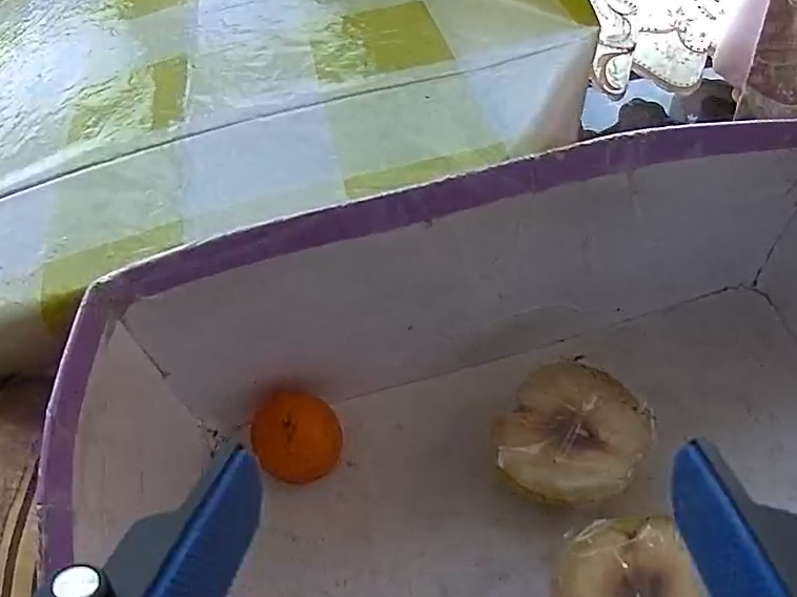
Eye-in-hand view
> Hey, how wide's the orange at x=292, y=435 (millimetres)?
37
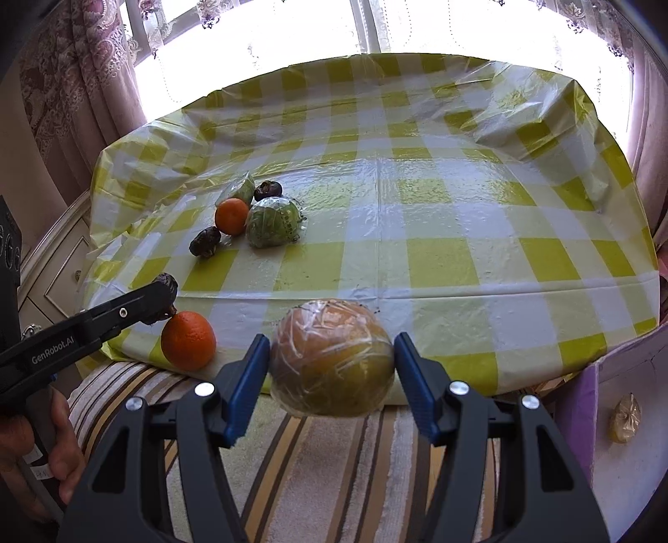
> Hey, how wide's the plastic-wrapped yellow-orange fruit at x=332, y=359 (millimetres)?
53
